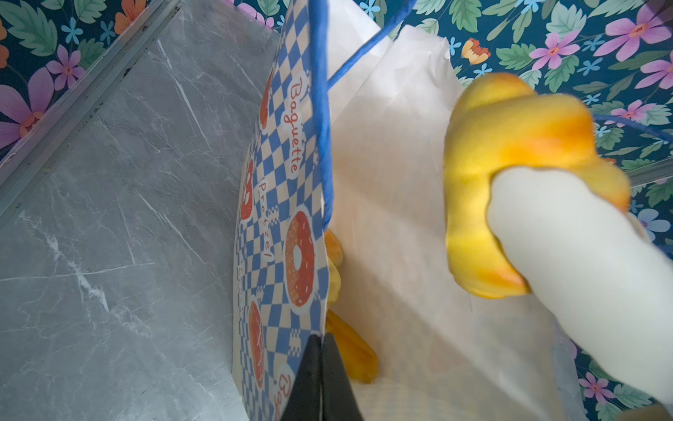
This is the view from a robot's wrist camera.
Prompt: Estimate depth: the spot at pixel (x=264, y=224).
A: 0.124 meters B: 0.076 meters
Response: A

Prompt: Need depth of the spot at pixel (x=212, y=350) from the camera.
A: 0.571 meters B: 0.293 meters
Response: B

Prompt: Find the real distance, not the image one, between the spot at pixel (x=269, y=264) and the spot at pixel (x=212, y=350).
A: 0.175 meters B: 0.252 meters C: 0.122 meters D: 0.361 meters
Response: B

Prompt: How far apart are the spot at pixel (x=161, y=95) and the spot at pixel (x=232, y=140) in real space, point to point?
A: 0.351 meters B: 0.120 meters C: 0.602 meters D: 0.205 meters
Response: B

